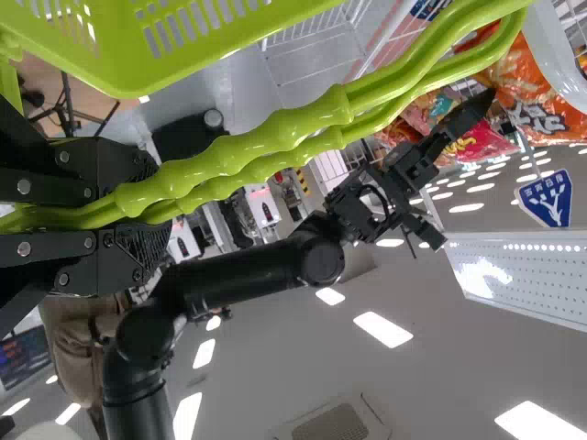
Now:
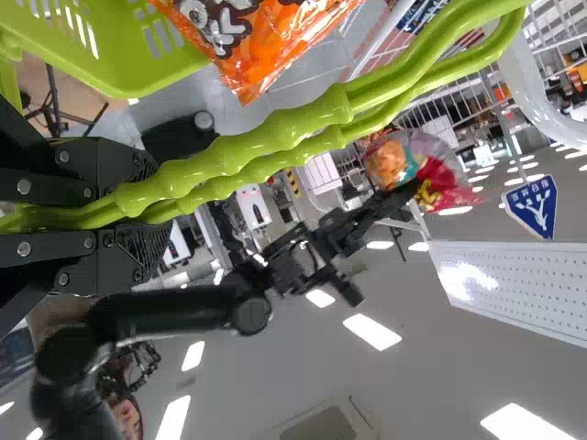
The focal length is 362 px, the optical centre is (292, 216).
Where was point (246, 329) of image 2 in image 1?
moved
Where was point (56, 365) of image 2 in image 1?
moved
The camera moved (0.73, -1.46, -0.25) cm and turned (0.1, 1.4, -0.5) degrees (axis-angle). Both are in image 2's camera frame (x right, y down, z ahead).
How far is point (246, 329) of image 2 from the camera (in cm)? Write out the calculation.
In image 1: it moved, so can't triangulate
Estimated depth ≈ 55.2 cm
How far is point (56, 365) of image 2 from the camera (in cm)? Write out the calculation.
In image 1: it moved, so can't triangulate
Estimated depth ≈ 46.2 cm
